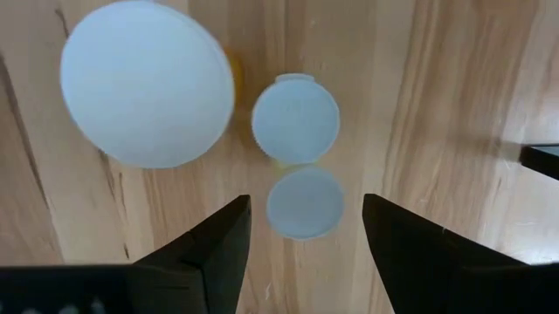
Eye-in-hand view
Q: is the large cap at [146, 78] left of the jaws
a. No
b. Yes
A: b
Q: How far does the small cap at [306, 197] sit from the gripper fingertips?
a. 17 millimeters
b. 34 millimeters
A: a
